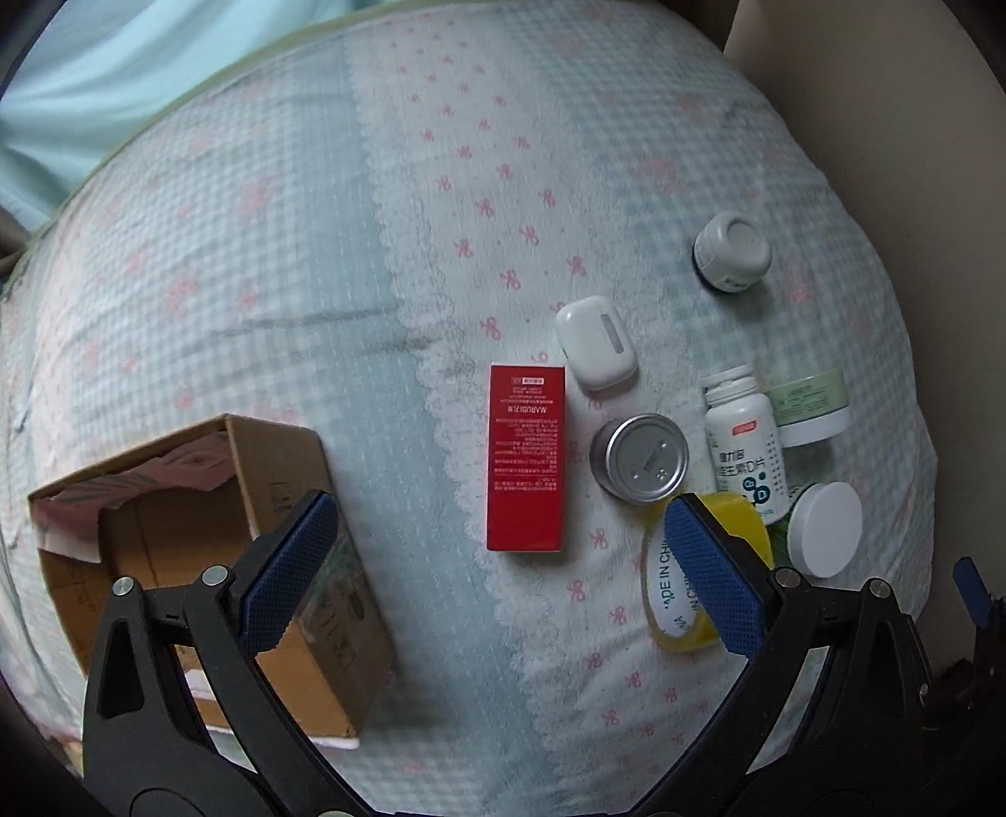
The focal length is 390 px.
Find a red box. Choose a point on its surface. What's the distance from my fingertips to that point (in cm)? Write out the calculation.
Where the fingertips would meet: at (501, 486), depth ≈ 13.1 cm
Red box: at (525, 395), depth ≈ 20.7 cm
Forward = object depth - fingertip depth = 20.7 - 13.1 = 7.6 cm
Right of the fingertips ≈ 1.3 cm
Down from the fingertips ≈ -2.9 cm
Straight-line distance = √(forward² + right² + down²) = √(7.6² + 1.3² + (-2.9)²) = 8.2 cm
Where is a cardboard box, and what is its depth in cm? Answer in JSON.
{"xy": [322, 674], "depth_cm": 12.3}
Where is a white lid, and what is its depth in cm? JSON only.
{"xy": [815, 429], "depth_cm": 18.9}
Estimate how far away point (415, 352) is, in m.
0.25
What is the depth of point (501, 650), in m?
0.22
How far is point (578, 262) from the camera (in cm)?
26.0
